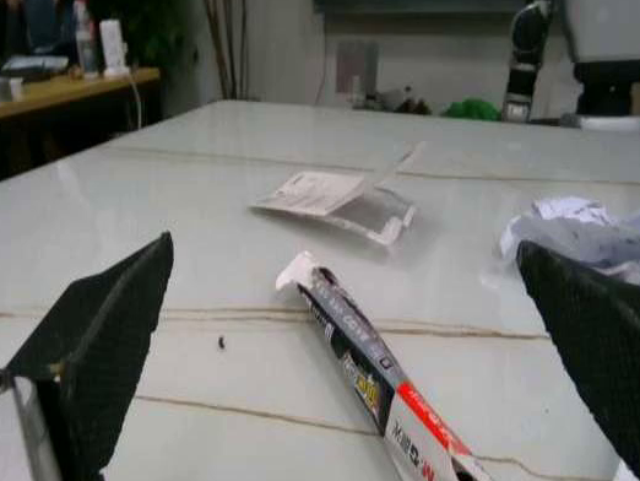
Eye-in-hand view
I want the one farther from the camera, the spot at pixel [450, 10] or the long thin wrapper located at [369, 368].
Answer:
spot at pixel [450, 10]
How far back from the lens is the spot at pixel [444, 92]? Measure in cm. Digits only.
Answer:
232.7
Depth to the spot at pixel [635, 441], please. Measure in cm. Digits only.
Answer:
8.2
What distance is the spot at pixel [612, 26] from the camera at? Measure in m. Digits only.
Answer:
0.721
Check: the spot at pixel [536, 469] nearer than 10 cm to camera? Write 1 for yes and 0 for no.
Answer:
0
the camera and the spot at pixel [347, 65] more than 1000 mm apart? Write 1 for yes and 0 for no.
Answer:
1
